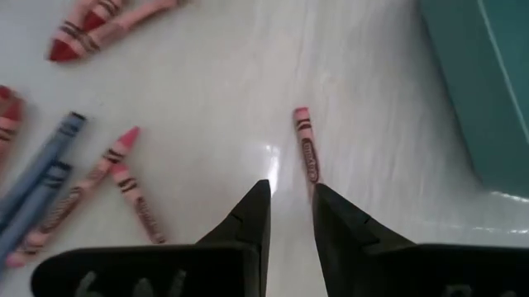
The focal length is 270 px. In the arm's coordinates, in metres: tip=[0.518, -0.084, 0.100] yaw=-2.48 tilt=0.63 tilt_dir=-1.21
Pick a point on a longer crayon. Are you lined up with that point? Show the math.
Longer crayon: at (41, 197)
Where the gripper would land if lowered straight down: (256, 203)
Offset right in the picture: about -0.124 m
Offset up in the picture: about 0.000 m
Picture right, in the arm's axes = (cos(yaw), sin(yaw)) = (cos(-2.48), sin(-2.48)) = (-0.789, -0.614)
Picture up, in the arm's axes = (-sin(yaw), cos(yaw)) = (0.614, -0.789)
Move = offset right * picture right + offset up * picture up = -0.124 * (-0.789, -0.614) + 0.000 * (0.614, -0.789) = (0.098, 0.076) m
Goal = tip + move = (0.518, -0.084) + (0.098, 0.076) = (0.616, -0.008) m
Length of the move = sqrt(0.098^2 + 0.076^2) = 0.124 m
Lined up (within 0.02 m)? 0.124 >= 0.02, so no
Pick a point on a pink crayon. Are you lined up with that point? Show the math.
Pink crayon: at (126, 181)
Where the gripper would land if lowered straight down: (256, 203)
Offset right in the picture: about -0.083 m
Offset up in the picture: about 0.011 m
Picture right, in the arm's axes = (cos(yaw), sin(yaw)) = (cos(-2.48), sin(-2.48)) = (-0.789, -0.614)
Picture up, in the arm's axes = (-sin(yaw), cos(yaw)) = (0.614, -0.789)
Move = offset right * picture right + offset up * picture up = -0.083 * (-0.789, -0.614) + 0.011 * (0.614, -0.789) = (0.072, 0.042) m
Goal = tip + move = (0.518, -0.084) + (0.072, 0.042) = (0.590, -0.042) m
Length of the move = sqrt(0.072^2 + 0.042^2) = 0.083 m
Lined up (within 0.02 m)? 0.083 >= 0.02, so no
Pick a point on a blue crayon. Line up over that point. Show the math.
Blue crayon: at (72, 123)
Where the gripper would land if lowered straight down: (256, 203)
Offset right in the picture: about -0.116 m
Offset up in the picture: about 0.045 m
Picture right, in the arm's axes = (cos(yaw), sin(yaw)) = (cos(-2.48), sin(-2.48)) = (-0.789, -0.614)
Picture up, in the arm's axes = (-sin(yaw), cos(yaw)) = (0.614, -0.789)
Move = offset right * picture right + offset up * picture up = -0.116 * (-0.789, -0.614) + 0.045 * (0.614, -0.789) = (0.119, 0.036) m
Goal = tip + move = (0.518, -0.084) + (0.119, 0.036) = (0.637, -0.048) m
Length of the move = sqrt(0.119^2 + 0.036^2) = 0.124 m
Lined up to begin with (within 0.02 m)? 0.124 >= 0.02, so no
